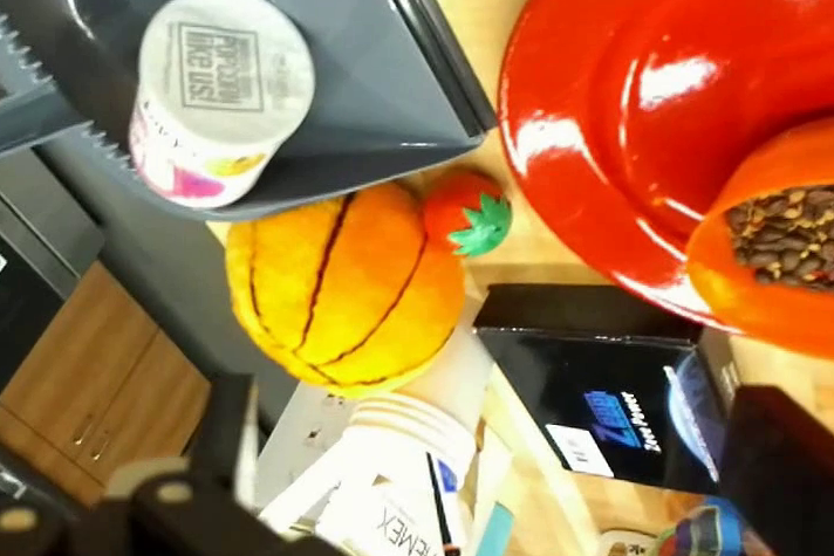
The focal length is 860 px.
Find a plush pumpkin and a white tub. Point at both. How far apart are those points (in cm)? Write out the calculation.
Plush pumpkin: at (346, 294), depth ≈ 44.3 cm
White tub: at (228, 70), depth ≈ 38.3 cm
Offset in the image plane ≈ 11.2 cm
Depth offset = 44.3 - 38.3 = 6.0 cm
Total distance = √(offset in the image plane² + depth offset²) = √(11.2² + 6.0²) = 12.7 cm
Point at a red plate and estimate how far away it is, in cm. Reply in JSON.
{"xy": [709, 12], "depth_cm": 32.5}
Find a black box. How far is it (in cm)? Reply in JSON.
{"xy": [603, 386], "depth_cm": 51.2}
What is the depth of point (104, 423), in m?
2.667
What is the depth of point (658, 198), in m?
0.400
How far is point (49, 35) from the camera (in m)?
0.425
